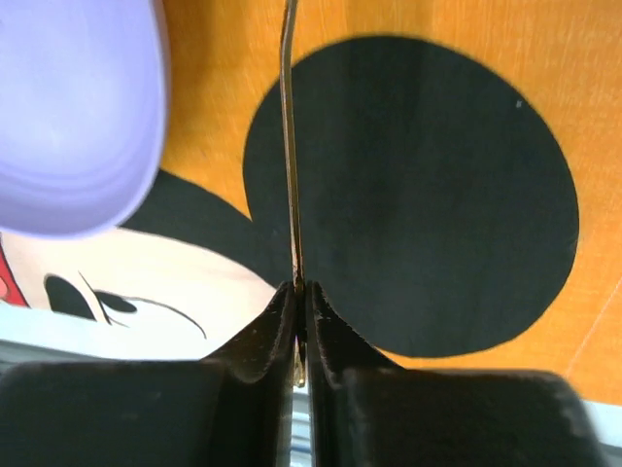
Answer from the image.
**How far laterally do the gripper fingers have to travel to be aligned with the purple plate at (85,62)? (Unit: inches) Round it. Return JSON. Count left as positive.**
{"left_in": 3}

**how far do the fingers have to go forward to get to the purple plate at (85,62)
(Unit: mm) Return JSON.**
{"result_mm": 62}

